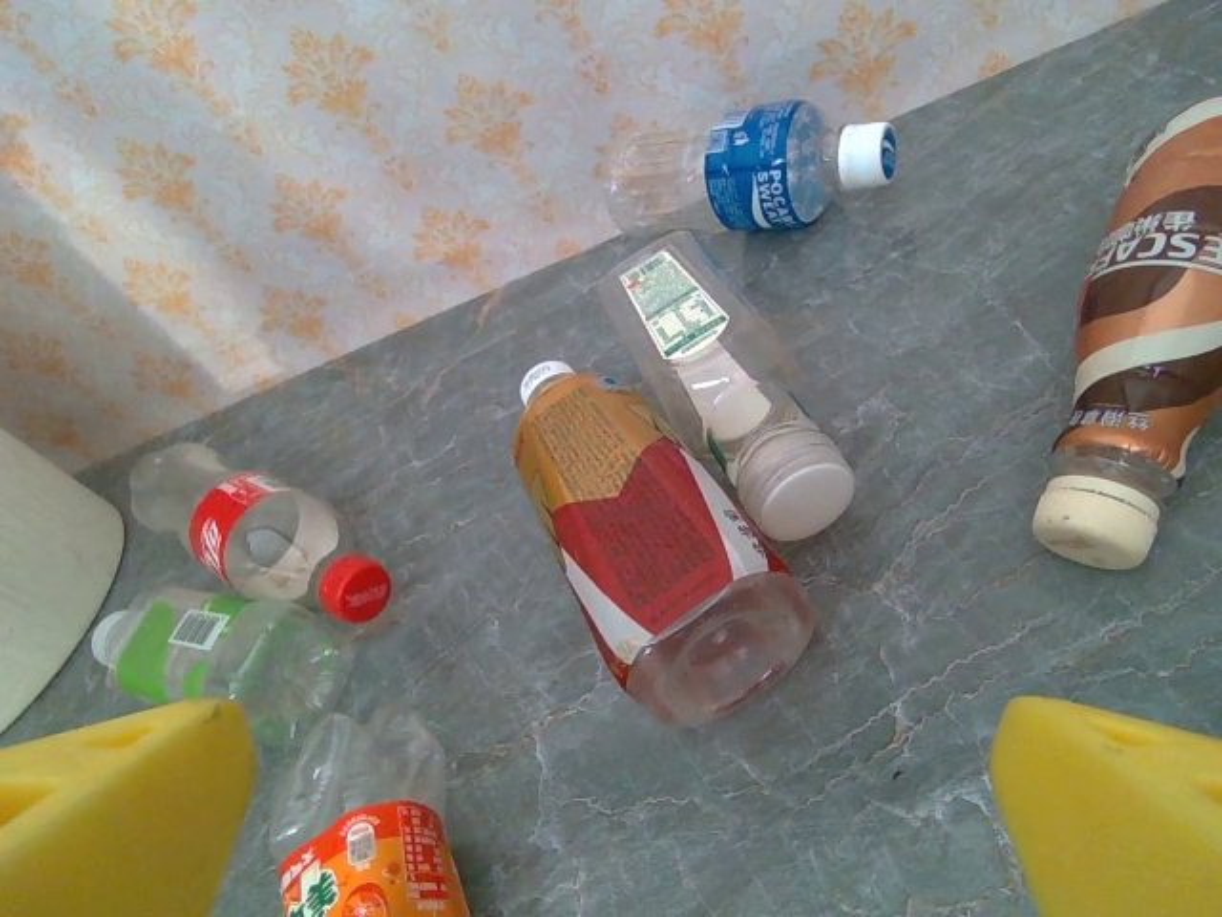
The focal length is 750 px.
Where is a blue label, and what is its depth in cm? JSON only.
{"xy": [745, 157], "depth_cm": 37.9}
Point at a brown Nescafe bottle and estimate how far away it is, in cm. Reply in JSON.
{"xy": [1148, 381], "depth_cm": 22.9}
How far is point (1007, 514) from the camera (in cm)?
26.6
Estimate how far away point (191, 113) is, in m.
0.450
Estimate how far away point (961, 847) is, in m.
0.214
